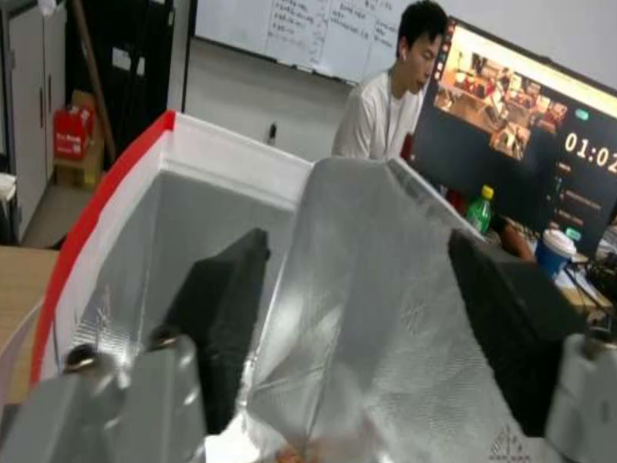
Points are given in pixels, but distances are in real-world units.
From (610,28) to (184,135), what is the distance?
3852mm

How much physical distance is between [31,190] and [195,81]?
1.066 m

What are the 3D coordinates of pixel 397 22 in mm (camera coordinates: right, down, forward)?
(602, -1054, 2497)

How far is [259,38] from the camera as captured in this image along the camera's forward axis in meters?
2.275

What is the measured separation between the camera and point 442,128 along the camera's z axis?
1.146 metres

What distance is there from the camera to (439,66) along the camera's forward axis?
44.01 inches

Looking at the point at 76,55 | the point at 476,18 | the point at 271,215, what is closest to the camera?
the point at 271,215

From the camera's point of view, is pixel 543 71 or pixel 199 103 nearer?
pixel 543 71

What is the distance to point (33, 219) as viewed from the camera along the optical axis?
6.097 ft

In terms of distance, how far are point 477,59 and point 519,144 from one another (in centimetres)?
23.2

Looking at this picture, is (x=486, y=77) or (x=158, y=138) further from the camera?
(x=486, y=77)

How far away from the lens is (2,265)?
1.794 feet

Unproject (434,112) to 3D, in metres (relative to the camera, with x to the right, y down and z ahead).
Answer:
(0.392, -0.277, 1.143)

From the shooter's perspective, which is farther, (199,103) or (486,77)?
(199,103)

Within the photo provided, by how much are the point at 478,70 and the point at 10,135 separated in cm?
165.3

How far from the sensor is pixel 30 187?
170.9cm

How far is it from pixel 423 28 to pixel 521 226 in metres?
0.717

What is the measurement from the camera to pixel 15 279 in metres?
0.533

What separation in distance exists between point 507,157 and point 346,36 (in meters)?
1.579

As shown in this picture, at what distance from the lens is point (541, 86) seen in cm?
105.0

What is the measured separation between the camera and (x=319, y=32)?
7.783 feet

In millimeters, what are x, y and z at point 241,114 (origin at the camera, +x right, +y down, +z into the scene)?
(-457, -604, 2615)

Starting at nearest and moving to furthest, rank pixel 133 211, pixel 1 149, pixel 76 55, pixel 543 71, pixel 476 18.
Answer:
1. pixel 133 211
2. pixel 543 71
3. pixel 1 149
4. pixel 76 55
5. pixel 476 18
